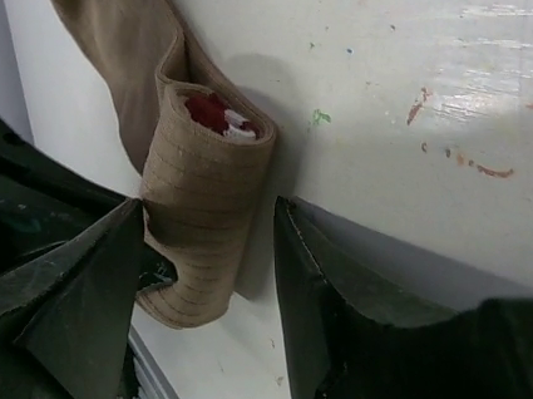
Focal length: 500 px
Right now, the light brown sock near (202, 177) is 1.5 centimetres from the gripper tips.
